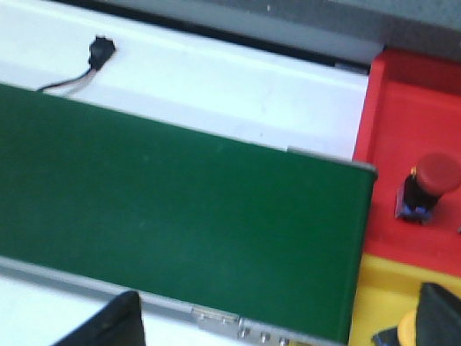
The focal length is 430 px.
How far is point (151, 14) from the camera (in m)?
0.53
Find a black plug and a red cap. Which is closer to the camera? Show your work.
Black plug: pixel (102, 48), depth ≈ 48.0 cm
Red cap: pixel (437, 171), depth ≈ 35.5 cm
Comparison: 35.5 < 48.0
Closer to the camera: red cap
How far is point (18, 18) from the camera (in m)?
0.52
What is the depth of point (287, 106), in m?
0.47
